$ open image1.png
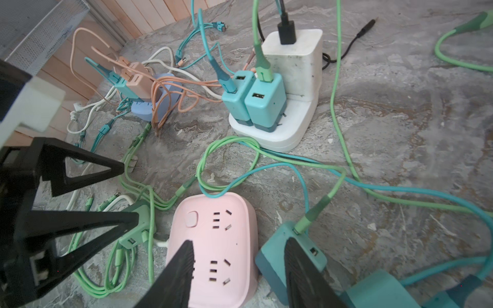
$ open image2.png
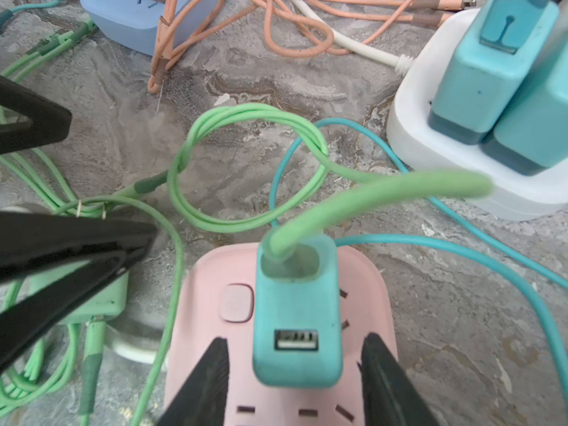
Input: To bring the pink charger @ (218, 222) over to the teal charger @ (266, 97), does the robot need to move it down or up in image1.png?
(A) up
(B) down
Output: (A) up
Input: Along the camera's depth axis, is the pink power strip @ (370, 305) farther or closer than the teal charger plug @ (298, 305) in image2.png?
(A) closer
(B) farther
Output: (B) farther
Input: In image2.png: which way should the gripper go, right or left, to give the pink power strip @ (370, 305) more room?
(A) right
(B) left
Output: (B) left
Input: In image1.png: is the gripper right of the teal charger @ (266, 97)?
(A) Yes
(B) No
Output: (B) No
